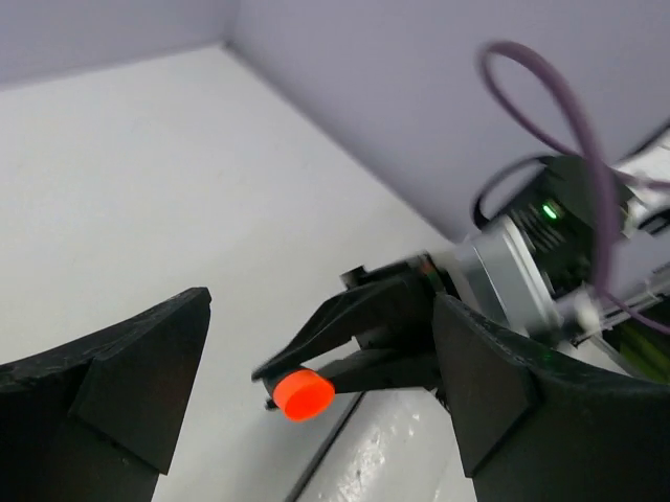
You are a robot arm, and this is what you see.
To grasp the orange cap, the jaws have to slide left.
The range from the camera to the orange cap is 230 mm.
